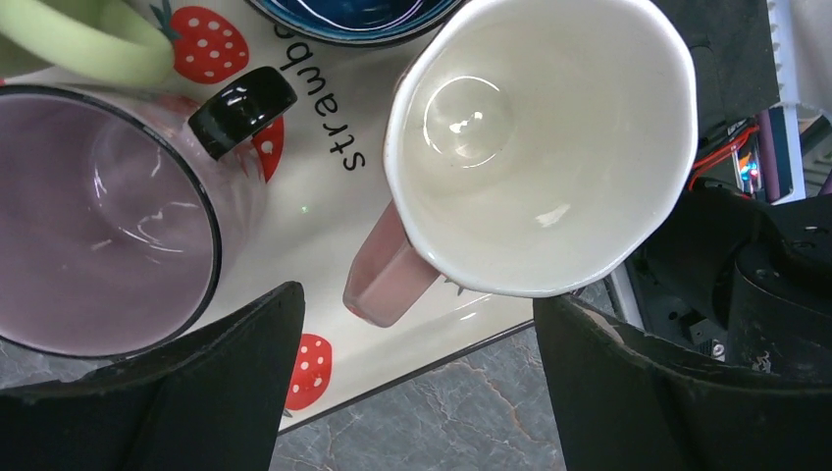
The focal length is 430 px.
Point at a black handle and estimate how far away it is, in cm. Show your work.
Position in the image: (255, 98)
Edge pixels: (198, 140), (284, 79)
Apparent size = √((284 - 198)² + (140 - 79)²) = 105 px
True size ≈ 3.4 cm
Depth = focal length · true size / apparent size = 430 · 3.4 / 105 = 13.9 cm
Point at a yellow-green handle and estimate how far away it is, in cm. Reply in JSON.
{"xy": [90, 36], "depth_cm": 11.3}
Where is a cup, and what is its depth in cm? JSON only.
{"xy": [133, 182], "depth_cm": 20.7}
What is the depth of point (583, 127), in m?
0.13
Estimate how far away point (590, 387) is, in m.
0.10
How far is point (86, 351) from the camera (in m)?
0.14
